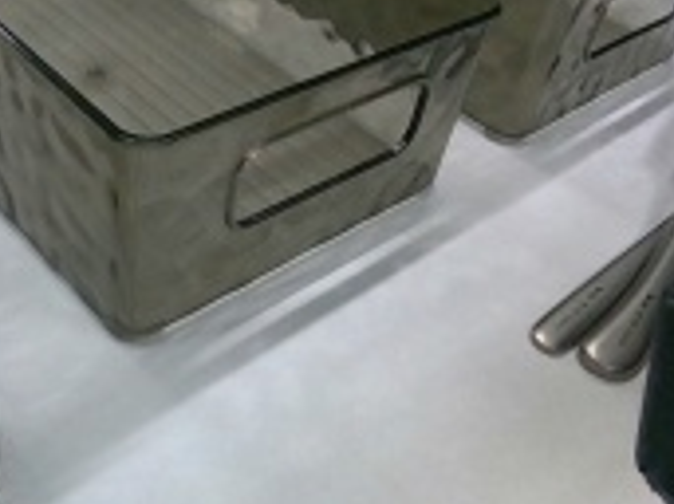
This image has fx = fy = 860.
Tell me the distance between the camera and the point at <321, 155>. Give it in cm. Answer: 34.1
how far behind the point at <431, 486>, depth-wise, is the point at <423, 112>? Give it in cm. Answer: 5.7
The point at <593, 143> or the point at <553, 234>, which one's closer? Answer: point at <553, 234>
